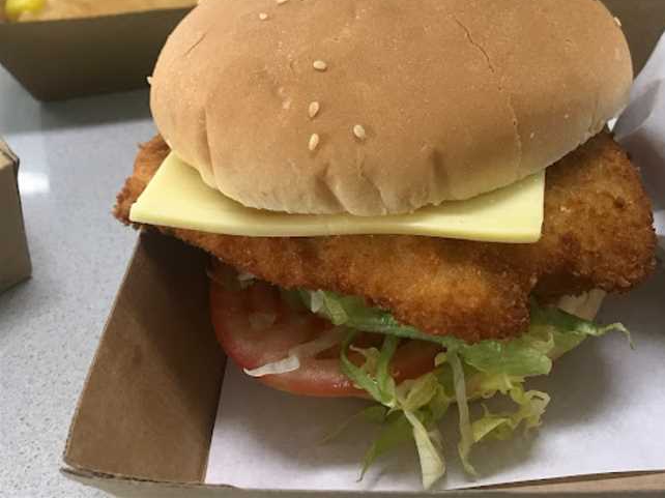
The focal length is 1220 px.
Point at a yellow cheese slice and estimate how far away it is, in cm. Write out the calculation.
Pixel: (435, 222)
Edge pixels: (134, 206), (541, 222)
Size in the image = √((541 - 134)² + (222 - 206)²) = 407 px
True size ≈ 9.3 cm
Depth = focal length · true size / size in the image = 1220 · 9.3 / 407 = 27.9 cm
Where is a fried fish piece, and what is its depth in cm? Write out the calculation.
Pixel: (462, 269)
Edge pixels: (122, 220), (653, 244)
Size in the image = √((653 - 122)² + (244 - 220)²) = 532 px
True size ≈ 12.3 cm
Depth = focal length · true size / size in the image = 1220 · 12.3 / 532 = 28.2 cm
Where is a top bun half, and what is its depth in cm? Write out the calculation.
Pixel: (386, 78)
Edge pixels: (150, 98), (627, 53)
Size in the image = √((627 - 150)² + (98 - 53)²) = 479 px
True size ≈ 11.0 cm
Depth = focal length · true size / size in the image = 1220 · 11.0 / 479 = 28.0 cm
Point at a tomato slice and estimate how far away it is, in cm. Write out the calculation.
Pixel: (290, 328)
Edge pixels: (211, 310), (414, 378)
Size in the image = √((414 - 211)² + (378 - 310)²) = 214 px
True size ≈ 5.4 cm
Depth = focal length · true size / size in the image = 1220 · 5.4 / 214 = 30.8 cm
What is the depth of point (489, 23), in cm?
28.8
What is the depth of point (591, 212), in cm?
28.7
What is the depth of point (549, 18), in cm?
29.6
